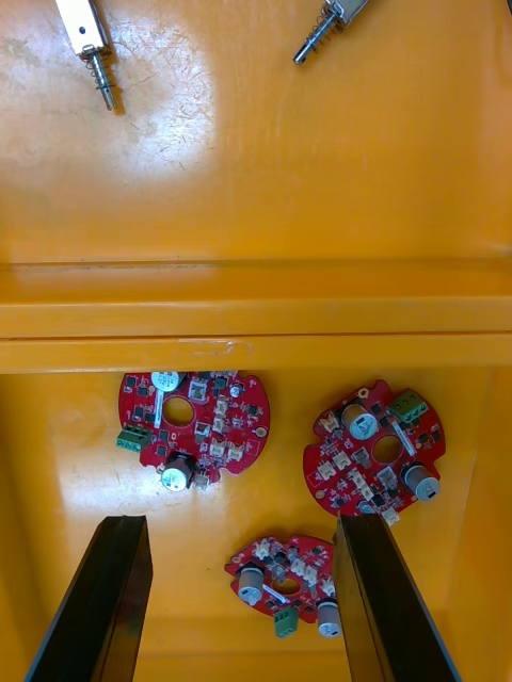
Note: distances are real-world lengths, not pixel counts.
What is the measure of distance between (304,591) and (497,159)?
0.295 metres

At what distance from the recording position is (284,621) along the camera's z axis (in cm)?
29.5

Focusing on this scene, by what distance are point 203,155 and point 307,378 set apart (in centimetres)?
13.5

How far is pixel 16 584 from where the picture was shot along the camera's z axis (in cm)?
27.7

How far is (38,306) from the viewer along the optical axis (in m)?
0.168

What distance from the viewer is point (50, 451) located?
264 mm

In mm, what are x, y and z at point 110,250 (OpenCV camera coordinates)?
(-72, -43, 224)

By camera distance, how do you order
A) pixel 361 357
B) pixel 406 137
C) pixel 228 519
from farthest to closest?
pixel 228 519
pixel 406 137
pixel 361 357

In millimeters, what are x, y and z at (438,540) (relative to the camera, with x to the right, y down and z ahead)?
(135, 147, 290)

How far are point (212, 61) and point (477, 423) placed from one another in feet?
0.831

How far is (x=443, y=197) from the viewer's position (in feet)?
0.709

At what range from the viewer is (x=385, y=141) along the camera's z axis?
207 mm

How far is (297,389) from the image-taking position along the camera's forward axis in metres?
0.249

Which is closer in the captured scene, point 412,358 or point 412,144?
point 412,358

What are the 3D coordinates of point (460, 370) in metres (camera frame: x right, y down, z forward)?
(0.127, 0.024, 0.248)

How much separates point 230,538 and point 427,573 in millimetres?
146

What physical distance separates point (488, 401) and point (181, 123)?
0.774 feet

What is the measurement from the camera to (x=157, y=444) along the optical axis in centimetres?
25.4

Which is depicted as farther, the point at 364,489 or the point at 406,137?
the point at 364,489

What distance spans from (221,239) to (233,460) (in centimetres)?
12.8

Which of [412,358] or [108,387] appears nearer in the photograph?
[412,358]

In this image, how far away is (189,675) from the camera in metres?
0.316

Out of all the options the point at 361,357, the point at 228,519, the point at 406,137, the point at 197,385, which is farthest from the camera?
the point at 228,519
